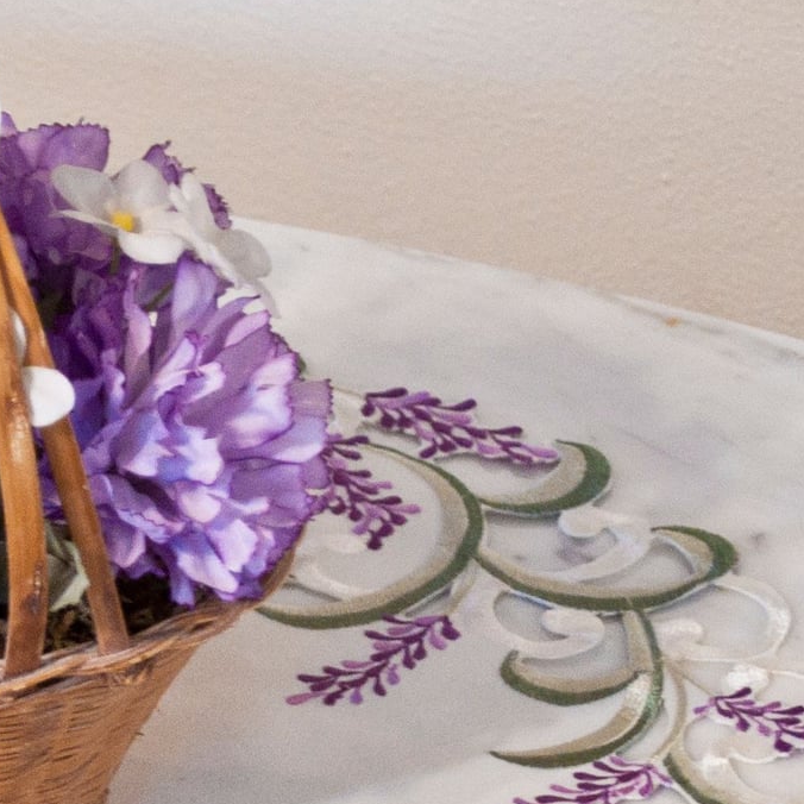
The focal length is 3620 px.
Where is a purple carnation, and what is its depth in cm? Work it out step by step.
Pixel: (193, 428)
Edge pixels: (142, 268), (247, 592)
Span in pixels = sqrt((247 - 142)^2 + (592 - 268)^2) = 341 px
True span ≈ 7.2 cm
Depth = focal length * true span / span in pixels = 3620 * 7.2 / 341 = 76.4 cm
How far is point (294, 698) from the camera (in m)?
0.92
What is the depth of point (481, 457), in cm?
100.7
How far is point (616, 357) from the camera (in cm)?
105.8
